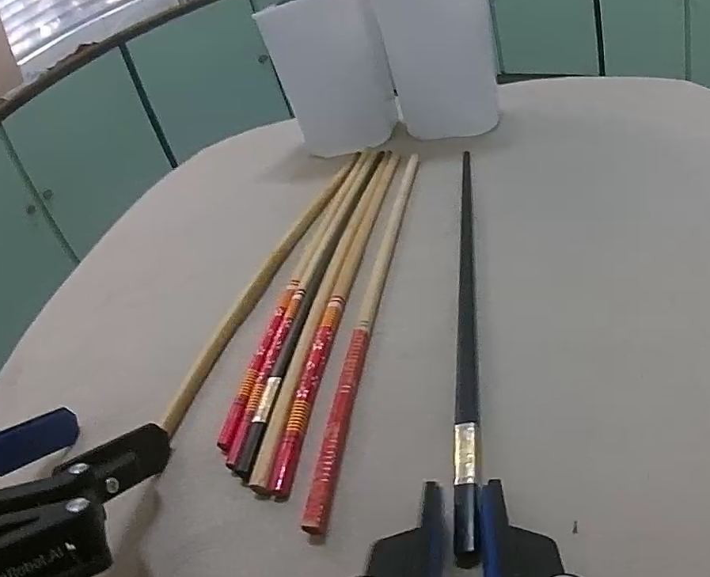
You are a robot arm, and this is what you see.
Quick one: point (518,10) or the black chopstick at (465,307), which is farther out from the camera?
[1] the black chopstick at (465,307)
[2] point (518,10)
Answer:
2
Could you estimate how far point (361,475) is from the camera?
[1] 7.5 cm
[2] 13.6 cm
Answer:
2
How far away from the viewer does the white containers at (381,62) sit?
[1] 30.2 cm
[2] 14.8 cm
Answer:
1
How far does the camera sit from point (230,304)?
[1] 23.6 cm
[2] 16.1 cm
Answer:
1
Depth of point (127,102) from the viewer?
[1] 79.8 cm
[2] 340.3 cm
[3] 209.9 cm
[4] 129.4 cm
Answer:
4
